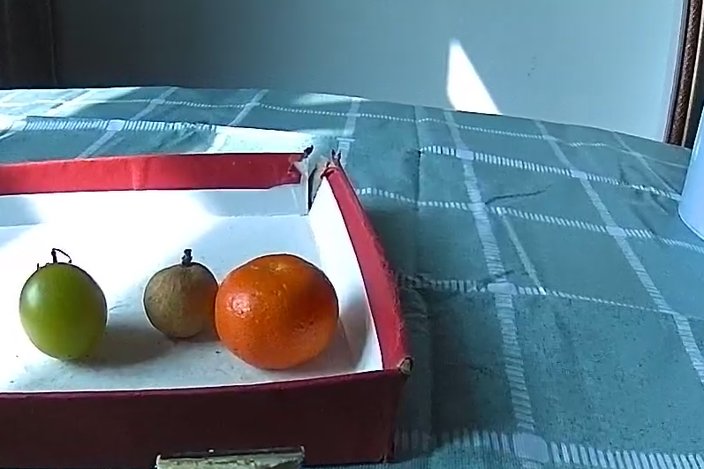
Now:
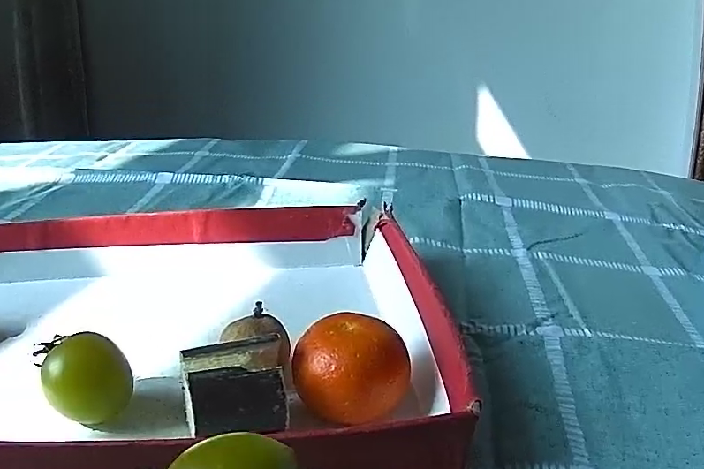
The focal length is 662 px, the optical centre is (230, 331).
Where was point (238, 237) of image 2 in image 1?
[178, 183]
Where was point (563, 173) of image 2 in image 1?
[531, 130]
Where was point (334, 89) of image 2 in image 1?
[304, 41]
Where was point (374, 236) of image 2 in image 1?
[321, 184]
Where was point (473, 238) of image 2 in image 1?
[428, 191]
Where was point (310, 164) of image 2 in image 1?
[268, 113]
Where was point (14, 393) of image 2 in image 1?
out of view
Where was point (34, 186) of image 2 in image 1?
out of view
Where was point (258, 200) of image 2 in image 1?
[208, 148]
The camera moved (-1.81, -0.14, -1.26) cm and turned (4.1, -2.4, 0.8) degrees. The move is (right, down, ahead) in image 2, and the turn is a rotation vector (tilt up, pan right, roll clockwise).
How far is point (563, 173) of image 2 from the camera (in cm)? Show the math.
Same point in image 1: (531, 130)
Lens distortion: too large to triangulate
Estimated depth ≈ 56.5 cm
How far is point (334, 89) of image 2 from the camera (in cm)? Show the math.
Same point in image 1: (304, 41)
Lens distortion: too large to triangulate
Estimated depth ≈ 113.9 cm
